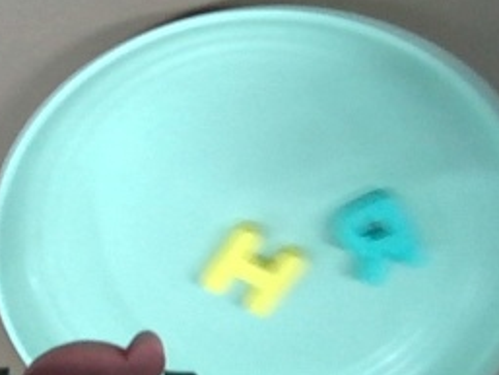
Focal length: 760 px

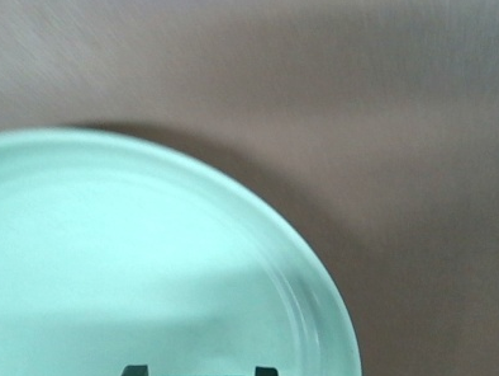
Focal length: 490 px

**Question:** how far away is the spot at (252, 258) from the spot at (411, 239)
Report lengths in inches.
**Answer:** 2.4

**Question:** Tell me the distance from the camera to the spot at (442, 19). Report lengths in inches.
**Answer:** 6.6

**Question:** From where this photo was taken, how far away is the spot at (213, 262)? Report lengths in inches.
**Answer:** 7.2

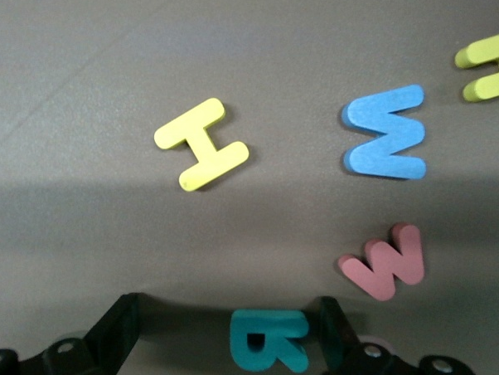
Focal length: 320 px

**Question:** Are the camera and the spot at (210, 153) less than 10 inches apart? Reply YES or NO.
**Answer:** YES

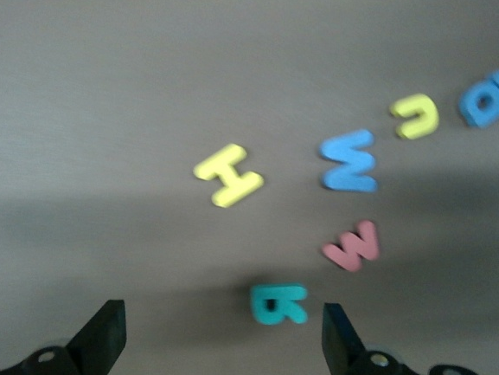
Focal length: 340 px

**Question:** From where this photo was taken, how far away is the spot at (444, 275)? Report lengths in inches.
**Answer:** 8.8

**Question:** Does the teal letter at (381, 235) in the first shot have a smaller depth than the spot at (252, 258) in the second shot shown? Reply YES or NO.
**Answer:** NO

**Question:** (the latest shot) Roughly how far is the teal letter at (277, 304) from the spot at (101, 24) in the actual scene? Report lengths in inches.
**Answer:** 8.0

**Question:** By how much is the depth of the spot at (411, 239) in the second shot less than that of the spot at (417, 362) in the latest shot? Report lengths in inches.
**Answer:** 1.5

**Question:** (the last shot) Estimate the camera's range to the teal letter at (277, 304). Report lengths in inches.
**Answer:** 8.3

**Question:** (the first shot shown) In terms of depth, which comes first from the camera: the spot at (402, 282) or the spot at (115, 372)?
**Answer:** spot at (115, 372)

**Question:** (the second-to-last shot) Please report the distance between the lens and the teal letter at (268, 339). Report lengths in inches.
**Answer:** 5.3

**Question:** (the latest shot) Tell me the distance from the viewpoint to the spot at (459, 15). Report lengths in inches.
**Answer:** 8.4

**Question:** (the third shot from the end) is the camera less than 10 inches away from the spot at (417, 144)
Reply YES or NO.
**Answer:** YES

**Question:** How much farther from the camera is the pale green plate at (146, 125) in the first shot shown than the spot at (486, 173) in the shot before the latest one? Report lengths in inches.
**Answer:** 5.4

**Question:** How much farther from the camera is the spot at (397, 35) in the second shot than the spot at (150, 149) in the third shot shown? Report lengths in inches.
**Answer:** 1.2

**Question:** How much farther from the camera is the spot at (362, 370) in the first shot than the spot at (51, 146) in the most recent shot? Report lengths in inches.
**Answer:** 4.8

